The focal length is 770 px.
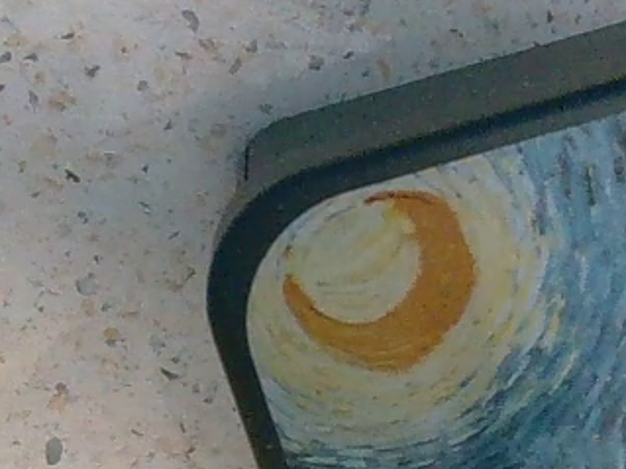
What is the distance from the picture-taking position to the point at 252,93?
149 mm

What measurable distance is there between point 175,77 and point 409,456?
3.48 inches

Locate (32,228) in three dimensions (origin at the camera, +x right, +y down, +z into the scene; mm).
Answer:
(-51, -1, 138)

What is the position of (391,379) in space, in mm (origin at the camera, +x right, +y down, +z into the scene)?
(8, 16, 81)

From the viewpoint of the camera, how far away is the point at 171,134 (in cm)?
14.5

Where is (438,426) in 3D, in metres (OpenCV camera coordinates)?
(0.014, 0.021, 0.083)

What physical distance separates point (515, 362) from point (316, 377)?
0.071 ft

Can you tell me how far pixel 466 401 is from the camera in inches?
3.25

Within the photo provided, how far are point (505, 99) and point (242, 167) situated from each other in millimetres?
73

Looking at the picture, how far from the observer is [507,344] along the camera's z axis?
81 millimetres

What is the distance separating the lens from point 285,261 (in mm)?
76

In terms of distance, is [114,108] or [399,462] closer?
[399,462]

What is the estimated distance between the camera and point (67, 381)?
14.4 cm

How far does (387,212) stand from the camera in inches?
3.01

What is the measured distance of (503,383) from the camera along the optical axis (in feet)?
0.271

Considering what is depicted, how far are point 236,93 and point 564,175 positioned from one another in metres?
0.084

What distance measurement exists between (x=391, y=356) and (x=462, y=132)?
0.024 meters

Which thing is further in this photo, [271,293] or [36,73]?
[36,73]

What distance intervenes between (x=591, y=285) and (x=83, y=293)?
0.096 metres

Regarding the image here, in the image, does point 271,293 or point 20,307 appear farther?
point 20,307

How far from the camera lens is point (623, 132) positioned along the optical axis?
0.077 metres
